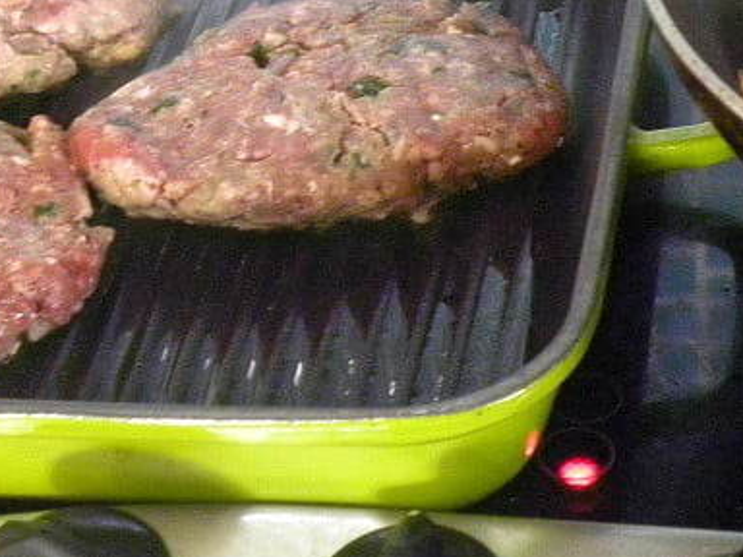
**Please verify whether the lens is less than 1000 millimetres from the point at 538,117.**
Yes.

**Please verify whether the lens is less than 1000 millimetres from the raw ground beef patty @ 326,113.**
Yes.

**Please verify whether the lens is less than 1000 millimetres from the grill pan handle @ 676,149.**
Yes.

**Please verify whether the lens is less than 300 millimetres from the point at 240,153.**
No.

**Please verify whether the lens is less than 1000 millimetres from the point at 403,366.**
Yes.

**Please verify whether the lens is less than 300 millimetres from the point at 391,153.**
No.

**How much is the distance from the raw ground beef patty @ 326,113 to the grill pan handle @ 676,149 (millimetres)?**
99 millimetres.

